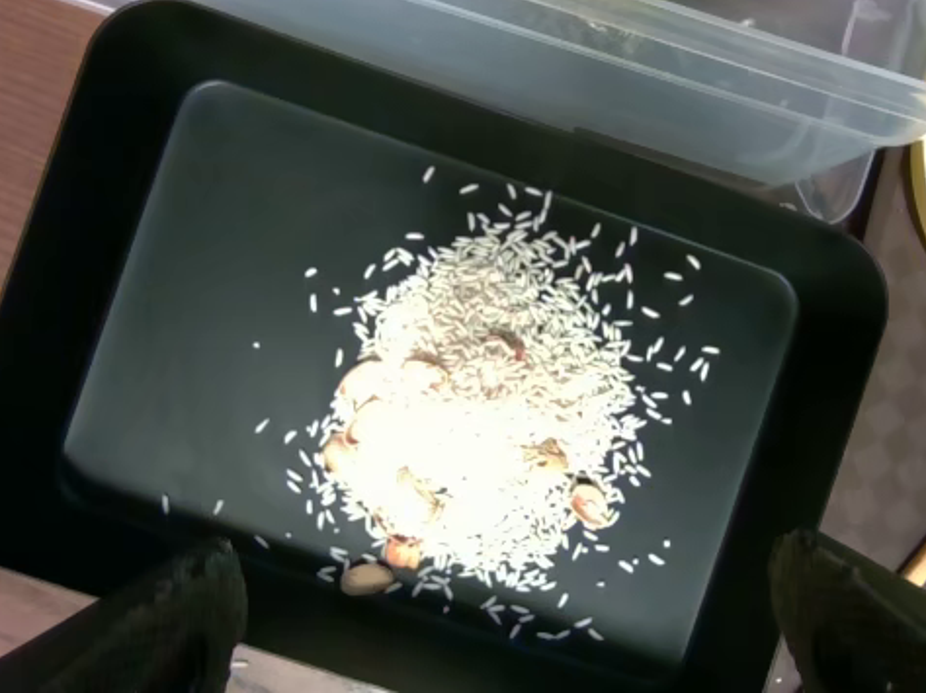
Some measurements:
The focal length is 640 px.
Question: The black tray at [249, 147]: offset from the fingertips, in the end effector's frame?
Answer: left 95mm / up 34mm / forward 173mm

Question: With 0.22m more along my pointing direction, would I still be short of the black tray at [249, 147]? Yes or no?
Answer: no

